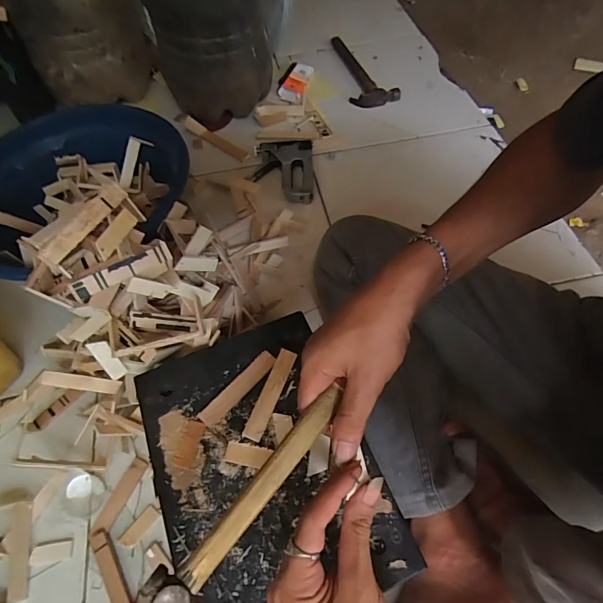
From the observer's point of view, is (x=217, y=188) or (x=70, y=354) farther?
(x=217, y=188)

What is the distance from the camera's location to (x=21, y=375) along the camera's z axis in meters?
0.58

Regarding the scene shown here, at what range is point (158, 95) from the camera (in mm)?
894

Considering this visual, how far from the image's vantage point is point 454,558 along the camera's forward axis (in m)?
0.41

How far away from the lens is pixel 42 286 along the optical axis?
1.381 feet

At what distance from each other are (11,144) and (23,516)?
0.56m

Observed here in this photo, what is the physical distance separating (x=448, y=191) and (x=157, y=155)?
54.0 centimetres

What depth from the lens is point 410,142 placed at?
0.82m

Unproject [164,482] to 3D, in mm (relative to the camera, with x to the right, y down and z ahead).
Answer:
(-131, 174, 386)

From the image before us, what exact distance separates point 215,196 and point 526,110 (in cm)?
93.0

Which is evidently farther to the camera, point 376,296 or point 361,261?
point 361,261

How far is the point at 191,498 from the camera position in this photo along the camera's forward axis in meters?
0.38

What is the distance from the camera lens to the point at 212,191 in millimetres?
761

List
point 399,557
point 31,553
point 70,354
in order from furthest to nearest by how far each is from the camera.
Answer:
point 70,354 → point 31,553 → point 399,557

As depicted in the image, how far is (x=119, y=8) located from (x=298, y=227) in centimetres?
54.3

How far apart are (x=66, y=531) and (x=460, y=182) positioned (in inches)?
32.71

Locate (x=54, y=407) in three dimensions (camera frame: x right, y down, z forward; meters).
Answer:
(-0.344, 0.147, 0.560)

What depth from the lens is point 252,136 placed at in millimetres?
826

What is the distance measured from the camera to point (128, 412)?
1.740 ft

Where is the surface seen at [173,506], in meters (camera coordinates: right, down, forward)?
(-0.120, 0.191, 0.375)

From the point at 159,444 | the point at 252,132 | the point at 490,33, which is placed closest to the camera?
the point at 159,444

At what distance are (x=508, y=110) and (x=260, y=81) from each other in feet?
2.39

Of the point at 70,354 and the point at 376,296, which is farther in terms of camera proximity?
the point at 70,354
